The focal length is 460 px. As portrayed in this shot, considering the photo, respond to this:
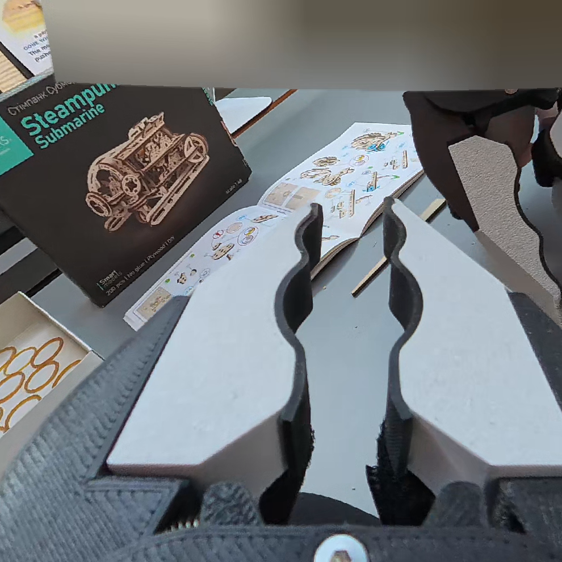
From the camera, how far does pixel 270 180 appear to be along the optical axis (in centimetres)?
47.5

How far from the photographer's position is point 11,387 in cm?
40.5

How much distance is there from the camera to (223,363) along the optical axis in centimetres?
8.4

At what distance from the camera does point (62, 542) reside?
0.06 m

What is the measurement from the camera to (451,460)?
0.214 feet

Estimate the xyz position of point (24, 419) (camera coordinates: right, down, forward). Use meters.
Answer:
(-0.148, 0.080, 0.313)

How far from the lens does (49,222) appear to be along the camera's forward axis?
1.275 feet

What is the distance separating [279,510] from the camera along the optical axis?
0.21 meters

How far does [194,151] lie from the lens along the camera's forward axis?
44.8 cm

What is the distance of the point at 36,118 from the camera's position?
1.191 feet

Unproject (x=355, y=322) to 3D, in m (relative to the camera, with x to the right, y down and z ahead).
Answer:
(0.049, 0.024, 0.282)

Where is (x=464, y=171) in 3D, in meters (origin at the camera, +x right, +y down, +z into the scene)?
(0.083, -0.050, 0.190)
